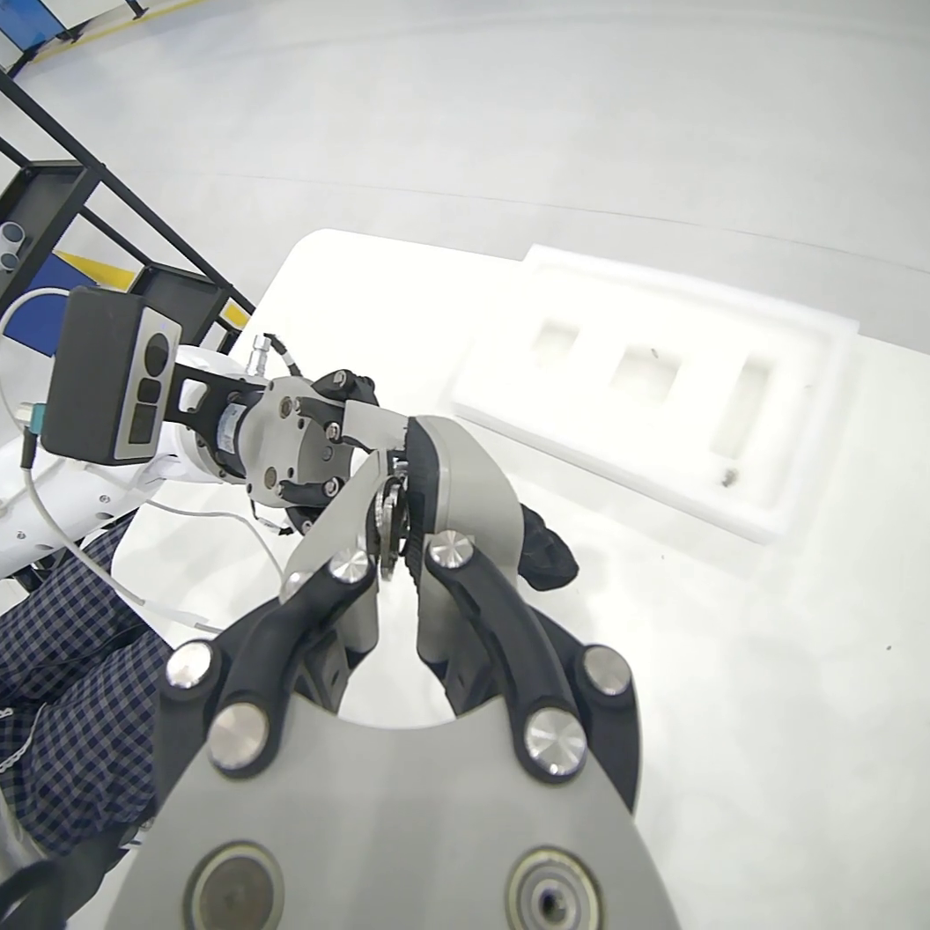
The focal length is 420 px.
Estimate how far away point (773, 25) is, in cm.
121.3
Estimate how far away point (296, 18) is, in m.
2.198
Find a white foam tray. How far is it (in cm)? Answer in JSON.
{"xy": [497, 387], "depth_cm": 42.7}
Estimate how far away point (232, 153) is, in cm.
191.7
